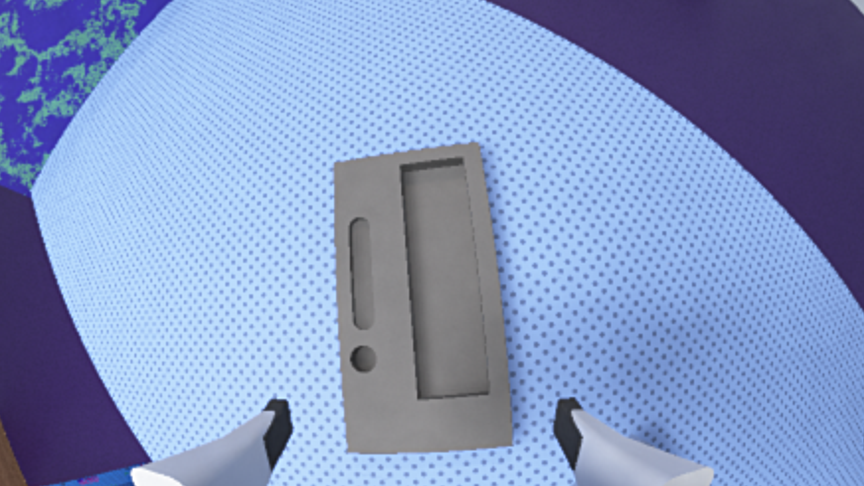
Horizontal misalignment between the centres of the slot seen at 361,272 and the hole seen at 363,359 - 0.058 m
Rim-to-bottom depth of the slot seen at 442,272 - 0.013 m
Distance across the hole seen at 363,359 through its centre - 0.018 m
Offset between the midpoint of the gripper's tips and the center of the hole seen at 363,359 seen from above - 0.056 m
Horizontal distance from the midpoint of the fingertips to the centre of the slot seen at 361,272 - 0.091 m
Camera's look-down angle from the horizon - 74°
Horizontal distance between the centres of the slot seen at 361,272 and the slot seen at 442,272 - 0.054 m
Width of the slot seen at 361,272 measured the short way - 0.015 m
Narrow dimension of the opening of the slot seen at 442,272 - 0.046 m
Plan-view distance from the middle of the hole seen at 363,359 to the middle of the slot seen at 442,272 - 0.077 m
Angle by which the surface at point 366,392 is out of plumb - 90°
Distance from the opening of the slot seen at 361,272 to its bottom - 0.006 m
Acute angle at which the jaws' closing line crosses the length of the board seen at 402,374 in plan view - 86°
